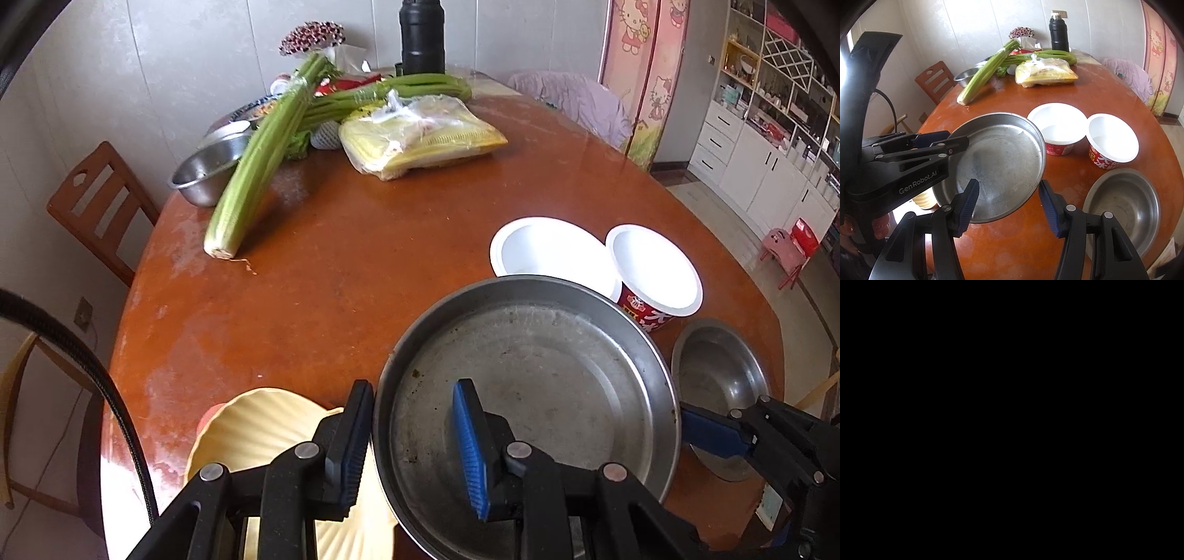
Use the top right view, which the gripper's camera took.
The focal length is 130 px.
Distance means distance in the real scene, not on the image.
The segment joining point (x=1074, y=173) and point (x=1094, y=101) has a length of 9.7 inches.
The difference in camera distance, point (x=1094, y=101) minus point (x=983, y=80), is -4.7 inches.
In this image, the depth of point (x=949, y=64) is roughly 40.9 inches.
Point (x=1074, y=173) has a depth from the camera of 8.0 inches.
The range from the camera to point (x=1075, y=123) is 8.8 inches.
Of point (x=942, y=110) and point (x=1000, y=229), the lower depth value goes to point (x=1000, y=229).
